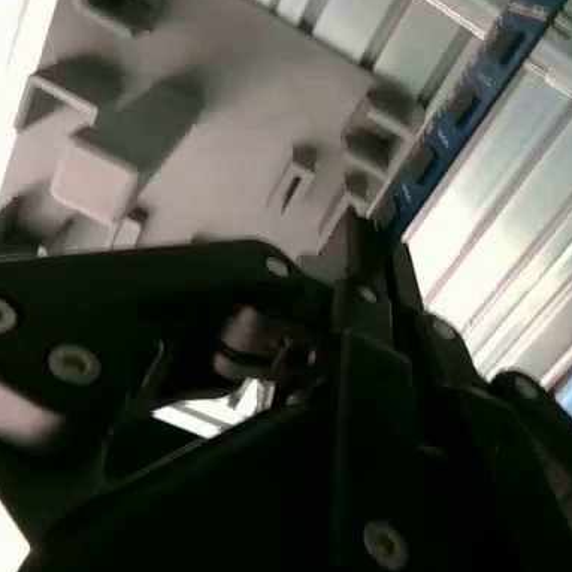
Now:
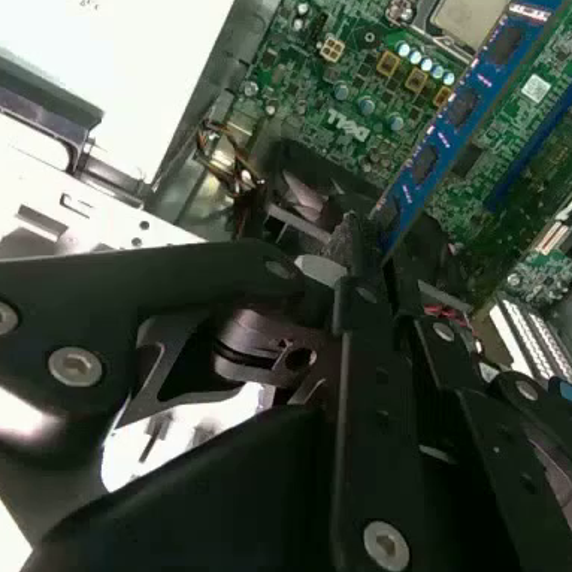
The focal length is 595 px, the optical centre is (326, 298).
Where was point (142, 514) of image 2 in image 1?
on the gripper
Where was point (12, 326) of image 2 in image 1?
on the gripper
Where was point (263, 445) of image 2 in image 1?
on the gripper
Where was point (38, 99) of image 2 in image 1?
out of view
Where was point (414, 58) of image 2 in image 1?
out of view
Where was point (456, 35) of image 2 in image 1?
out of view
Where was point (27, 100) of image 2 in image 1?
out of view
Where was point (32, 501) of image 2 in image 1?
on the gripper
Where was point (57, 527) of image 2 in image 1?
on the gripper
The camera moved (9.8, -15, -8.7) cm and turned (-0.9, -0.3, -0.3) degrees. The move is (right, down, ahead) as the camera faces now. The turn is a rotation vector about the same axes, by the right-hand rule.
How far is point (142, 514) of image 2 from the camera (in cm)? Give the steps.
Match in image 1: it moves with the camera, so can't triangulate
Depth by eye ≈ 6.4 cm
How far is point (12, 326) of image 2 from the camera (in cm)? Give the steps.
Match in image 1: it moves with the camera, so can't triangulate
Depth by eye ≈ 7.5 cm
